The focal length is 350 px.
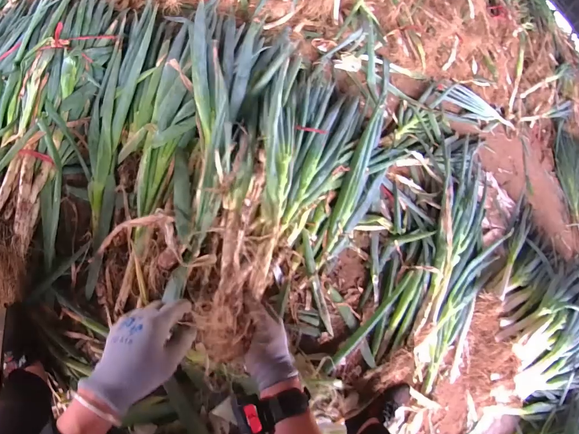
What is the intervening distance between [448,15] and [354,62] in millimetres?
576

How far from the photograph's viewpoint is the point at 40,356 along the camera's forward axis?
0.52 m

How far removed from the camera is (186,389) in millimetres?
538

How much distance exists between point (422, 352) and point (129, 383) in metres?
0.84

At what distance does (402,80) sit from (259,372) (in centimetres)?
133.8

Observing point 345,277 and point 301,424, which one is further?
point 345,277

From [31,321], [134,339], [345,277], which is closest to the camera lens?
[134,339]

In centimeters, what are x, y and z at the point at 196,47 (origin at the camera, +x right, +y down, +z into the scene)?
(-20.2, -42.9, 78.3)

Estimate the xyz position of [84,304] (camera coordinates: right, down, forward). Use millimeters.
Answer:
(-419, 184, 621)

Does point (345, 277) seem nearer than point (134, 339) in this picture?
No

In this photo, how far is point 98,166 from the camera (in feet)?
2.25

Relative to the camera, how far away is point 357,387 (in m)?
0.77

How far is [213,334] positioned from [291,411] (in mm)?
146

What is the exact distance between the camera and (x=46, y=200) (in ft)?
1.99

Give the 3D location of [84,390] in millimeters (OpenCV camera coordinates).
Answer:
(-179, 162, 251)

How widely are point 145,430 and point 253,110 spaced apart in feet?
2.41

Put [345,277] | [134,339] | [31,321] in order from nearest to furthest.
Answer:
[134,339]
[31,321]
[345,277]

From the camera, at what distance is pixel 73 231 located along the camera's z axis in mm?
656

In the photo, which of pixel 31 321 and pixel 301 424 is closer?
pixel 301 424

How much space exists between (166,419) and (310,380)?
317 mm

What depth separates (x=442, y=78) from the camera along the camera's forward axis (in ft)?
4.82

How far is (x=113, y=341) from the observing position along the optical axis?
29.0 centimetres

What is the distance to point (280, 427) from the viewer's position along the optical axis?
386 millimetres
